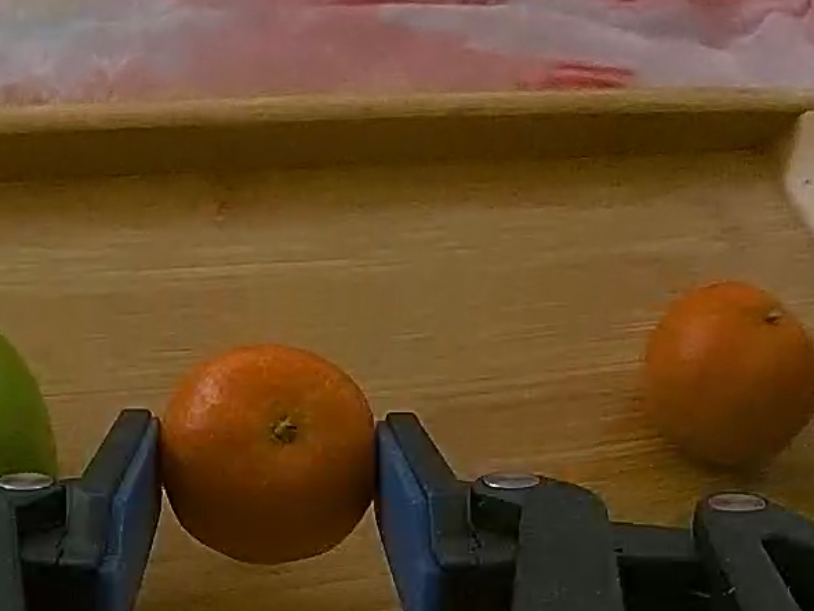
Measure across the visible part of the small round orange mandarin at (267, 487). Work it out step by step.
Actual size ≈ 3.2 cm
Edge pixels: (267, 344), (267, 567)
Size in the image = 567 - 344 = 223 px
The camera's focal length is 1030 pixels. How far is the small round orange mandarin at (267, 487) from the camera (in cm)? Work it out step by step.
Depth = focal length × actual size / size in the image = 1030 × 3.2 / 223 = 14.8 cm
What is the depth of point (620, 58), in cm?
33.9
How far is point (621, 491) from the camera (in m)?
0.200
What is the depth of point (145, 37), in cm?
32.4
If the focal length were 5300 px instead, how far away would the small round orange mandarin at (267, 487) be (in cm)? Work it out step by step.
Depth = focal length × actual size / size in the image = 5300 × 3.2 / 223 = 76.1 cm
